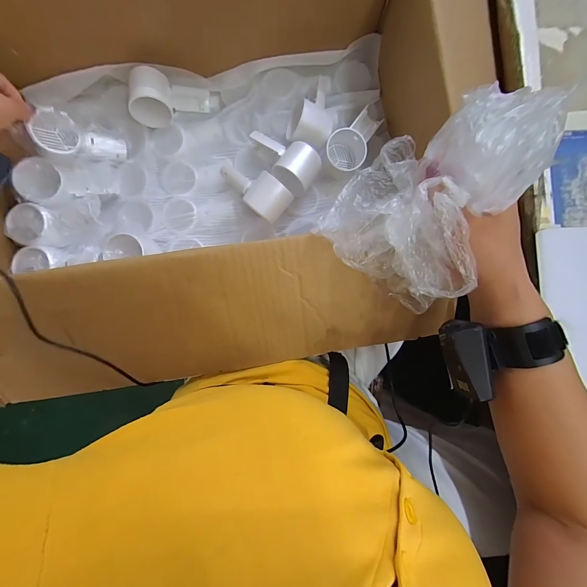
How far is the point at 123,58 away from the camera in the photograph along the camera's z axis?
0.44 m

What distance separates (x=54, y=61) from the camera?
41.6 cm

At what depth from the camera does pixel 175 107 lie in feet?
1.48

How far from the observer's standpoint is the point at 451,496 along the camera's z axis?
0.44 metres

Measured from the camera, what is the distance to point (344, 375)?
1.198 ft

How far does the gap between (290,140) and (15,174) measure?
37.9cm

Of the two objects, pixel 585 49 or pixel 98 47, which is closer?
pixel 585 49

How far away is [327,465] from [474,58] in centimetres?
50.3

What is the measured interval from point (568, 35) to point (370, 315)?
0.38 m

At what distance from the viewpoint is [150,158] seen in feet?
1.50

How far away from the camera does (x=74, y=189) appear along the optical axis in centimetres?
42.9

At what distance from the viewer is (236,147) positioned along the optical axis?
0.47 metres

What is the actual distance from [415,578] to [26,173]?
0.58 meters

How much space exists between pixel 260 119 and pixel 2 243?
40.1 centimetres

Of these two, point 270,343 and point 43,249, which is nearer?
point 270,343

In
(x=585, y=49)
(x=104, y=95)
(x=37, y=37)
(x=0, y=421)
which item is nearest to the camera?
(x=585, y=49)

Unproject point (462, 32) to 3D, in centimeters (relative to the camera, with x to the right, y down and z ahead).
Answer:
(22.4, -34.6, 38.4)

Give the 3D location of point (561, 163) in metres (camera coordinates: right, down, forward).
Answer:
(0.291, -0.142, 0.315)

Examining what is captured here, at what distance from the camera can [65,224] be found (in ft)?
1.31

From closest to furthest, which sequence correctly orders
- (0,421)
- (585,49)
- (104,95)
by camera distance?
(585,49) → (104,95) → (0,421)

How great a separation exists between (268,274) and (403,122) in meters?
0.30

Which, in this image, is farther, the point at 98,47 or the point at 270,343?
the point at 98,47

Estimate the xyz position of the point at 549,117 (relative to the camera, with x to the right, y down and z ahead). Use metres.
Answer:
(0.148, -0.102, 0.168)
